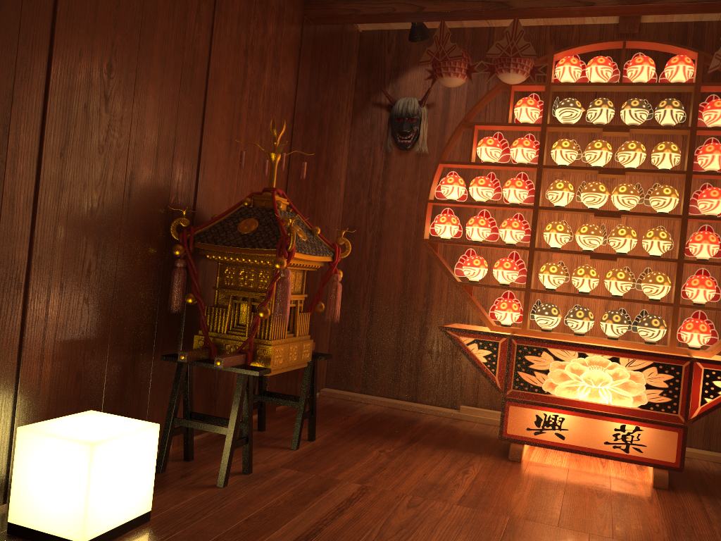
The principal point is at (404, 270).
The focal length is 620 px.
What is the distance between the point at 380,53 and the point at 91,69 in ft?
7.97

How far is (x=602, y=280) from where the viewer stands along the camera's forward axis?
3.79m

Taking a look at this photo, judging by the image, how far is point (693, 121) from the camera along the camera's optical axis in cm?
309

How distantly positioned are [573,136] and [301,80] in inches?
66.6

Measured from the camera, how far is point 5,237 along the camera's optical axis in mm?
1924

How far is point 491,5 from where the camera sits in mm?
3223

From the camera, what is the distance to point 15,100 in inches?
75.3

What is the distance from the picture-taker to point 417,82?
4194mm

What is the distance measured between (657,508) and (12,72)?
2871 mm

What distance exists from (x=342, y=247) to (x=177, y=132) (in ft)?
5.98

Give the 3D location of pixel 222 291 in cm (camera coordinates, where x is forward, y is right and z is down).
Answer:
(266, -78, 9)

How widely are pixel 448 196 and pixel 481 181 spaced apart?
0.21 m

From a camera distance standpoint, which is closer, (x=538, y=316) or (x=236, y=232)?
(x=236, y=232)

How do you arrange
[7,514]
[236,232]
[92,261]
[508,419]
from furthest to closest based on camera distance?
[508,419] > [236,232] > [92,261] > [7,514]

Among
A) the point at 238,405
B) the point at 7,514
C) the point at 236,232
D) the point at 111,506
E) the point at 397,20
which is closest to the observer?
the point at 111,506

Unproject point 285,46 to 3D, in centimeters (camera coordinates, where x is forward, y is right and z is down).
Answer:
(340, -65, -122)

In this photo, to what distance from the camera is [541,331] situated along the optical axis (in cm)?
330

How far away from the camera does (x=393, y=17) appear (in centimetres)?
345

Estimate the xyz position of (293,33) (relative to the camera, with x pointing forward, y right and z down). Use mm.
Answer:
(3471, -614, -1321)

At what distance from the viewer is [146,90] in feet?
8.00

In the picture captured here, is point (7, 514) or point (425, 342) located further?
point (425, 342)

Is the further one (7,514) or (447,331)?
(447,331)

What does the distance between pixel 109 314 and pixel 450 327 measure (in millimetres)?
1660
